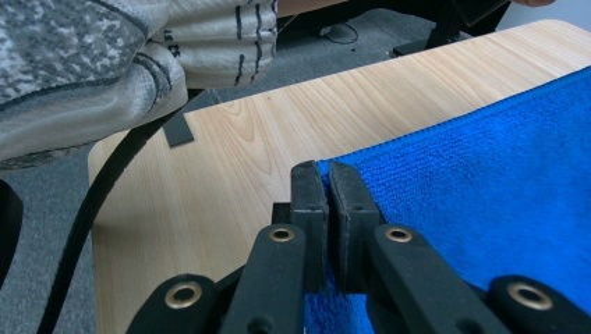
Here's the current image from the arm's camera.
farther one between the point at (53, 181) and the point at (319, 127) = the point at (53, 181)
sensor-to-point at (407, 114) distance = 28.4 cm
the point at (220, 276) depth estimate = 18.4 cm
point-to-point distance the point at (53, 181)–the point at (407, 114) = 119.7 cm
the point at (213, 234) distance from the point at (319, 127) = 13.1 cm
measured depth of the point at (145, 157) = 24.4 cm
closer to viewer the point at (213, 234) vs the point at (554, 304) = the point at (554, 304)
